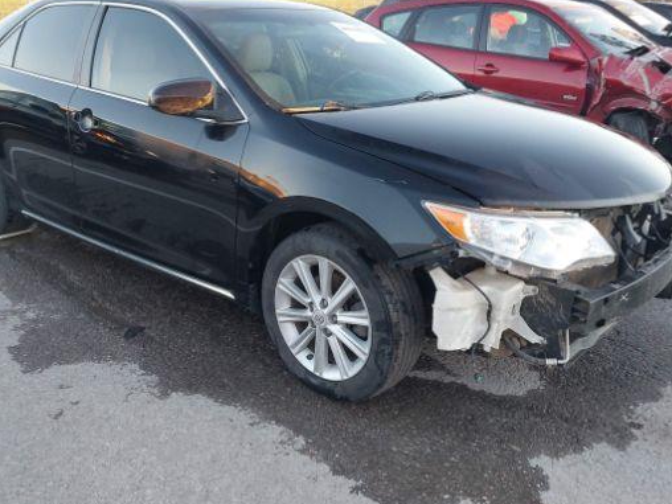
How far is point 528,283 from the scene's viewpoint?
2.42 m

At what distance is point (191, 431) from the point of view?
2635 mm

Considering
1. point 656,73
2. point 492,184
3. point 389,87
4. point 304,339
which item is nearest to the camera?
point 492,184

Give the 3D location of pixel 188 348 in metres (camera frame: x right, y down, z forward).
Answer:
(-0.71, 0.47, 3.25)

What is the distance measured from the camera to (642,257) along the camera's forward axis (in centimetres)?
283

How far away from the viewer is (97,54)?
3561 mm

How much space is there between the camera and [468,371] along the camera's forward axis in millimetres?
3132

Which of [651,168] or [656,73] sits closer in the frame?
[651,168]

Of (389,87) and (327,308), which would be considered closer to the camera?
(327,308)

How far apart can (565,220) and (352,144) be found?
0.85 m

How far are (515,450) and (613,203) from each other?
1.01 m

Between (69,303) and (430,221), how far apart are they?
225 cm

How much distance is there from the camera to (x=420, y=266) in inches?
95.9

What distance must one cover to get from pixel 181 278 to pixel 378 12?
572 centimetres

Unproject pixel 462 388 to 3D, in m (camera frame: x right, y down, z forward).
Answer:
(0.55, 0.60, 2.99)

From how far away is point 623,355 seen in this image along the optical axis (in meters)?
3.29

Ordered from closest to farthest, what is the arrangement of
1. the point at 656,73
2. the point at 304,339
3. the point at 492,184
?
1. the point at 492,184
2. the point at 304,339
3. the point at 656,73

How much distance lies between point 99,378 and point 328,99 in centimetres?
164

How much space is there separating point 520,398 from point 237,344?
4.38ft

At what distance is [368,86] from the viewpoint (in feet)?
11.2

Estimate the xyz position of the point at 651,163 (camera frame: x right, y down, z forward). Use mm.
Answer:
(1414, -398, 3066)

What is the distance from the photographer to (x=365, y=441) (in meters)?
2.61

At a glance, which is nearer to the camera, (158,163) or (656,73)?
(158,163)
